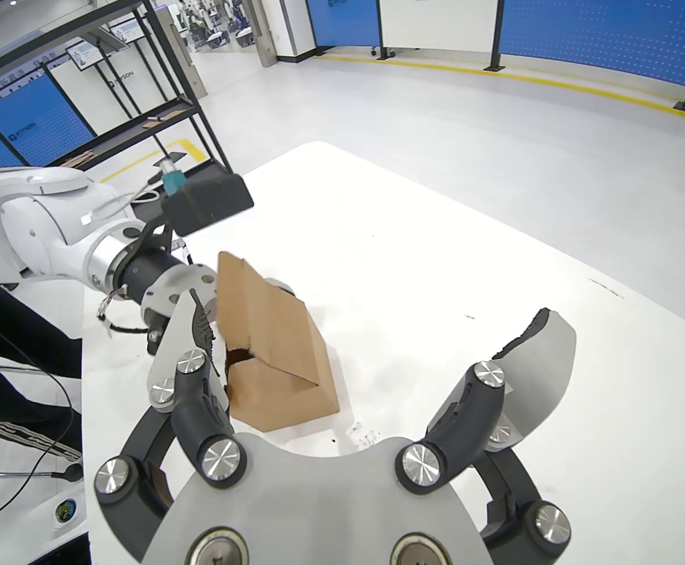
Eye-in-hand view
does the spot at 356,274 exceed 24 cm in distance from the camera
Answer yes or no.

Yes

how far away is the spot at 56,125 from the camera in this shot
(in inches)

The depth is 94.4 in.

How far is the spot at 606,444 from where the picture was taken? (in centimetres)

Depth: 21.2 cm.

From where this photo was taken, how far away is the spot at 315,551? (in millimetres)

The depth is 48 mm.

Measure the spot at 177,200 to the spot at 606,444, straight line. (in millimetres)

Approximately 377 mm.

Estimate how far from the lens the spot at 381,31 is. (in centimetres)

It's roughly 267.8 cm from the lens.

